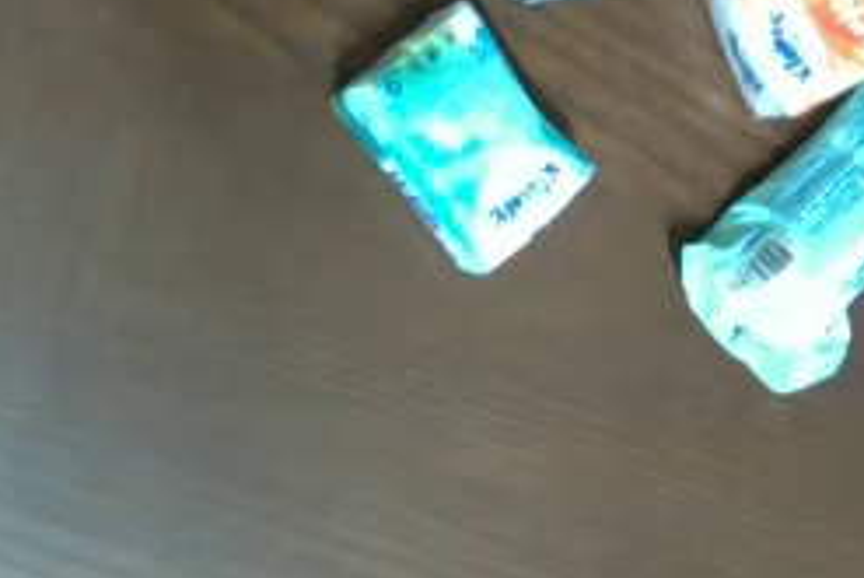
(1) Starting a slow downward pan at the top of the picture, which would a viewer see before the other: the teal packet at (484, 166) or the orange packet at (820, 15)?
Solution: The orange packet
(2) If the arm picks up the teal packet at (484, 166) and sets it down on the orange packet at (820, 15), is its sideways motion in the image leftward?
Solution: No
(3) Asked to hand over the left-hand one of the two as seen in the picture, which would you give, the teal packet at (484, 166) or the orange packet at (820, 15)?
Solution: The teal packet
